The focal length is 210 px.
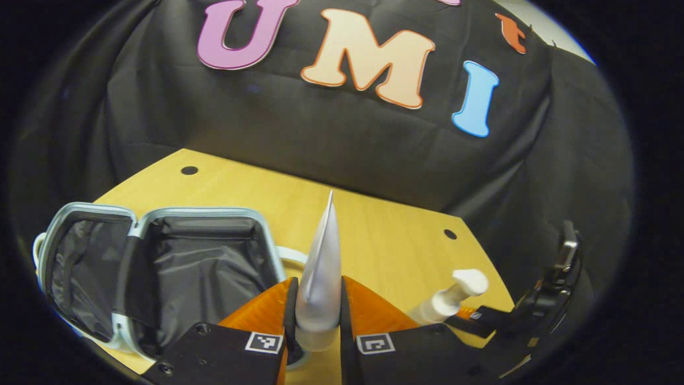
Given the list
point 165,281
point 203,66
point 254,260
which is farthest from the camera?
point 203,66

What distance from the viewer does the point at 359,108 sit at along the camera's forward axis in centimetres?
51.6

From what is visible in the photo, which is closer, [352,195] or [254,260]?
[254,260]

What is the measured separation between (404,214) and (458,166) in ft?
0.848

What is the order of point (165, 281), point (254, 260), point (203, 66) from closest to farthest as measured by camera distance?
1. point (165, 281)
2. point (254, 260)
3. point (203, 66)

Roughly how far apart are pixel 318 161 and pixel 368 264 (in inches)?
14.14

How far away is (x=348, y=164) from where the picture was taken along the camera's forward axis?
2.011 ft

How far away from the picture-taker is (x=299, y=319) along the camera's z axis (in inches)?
3.60

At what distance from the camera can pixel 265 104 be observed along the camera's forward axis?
1.658ft

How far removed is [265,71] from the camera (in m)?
0.446

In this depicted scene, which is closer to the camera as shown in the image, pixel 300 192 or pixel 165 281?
pixel 165 281

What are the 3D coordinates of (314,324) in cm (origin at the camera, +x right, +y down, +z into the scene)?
(-1.2, 7.9, 9.0)

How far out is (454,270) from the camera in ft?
1.479

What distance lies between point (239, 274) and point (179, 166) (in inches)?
18.62

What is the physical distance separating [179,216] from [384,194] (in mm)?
572

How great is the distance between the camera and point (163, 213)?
25.9 centimetres

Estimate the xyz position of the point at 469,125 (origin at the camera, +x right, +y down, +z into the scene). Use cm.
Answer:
(40.2, -23.2, 54.0)

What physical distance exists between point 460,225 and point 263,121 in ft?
2.522

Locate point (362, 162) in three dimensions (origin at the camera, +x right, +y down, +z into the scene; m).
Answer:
(0.060, -0.100, 0.608)

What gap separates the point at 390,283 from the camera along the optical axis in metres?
0.372

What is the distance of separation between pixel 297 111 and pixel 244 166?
0.881ft

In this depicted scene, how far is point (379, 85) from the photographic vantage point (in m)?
0.478
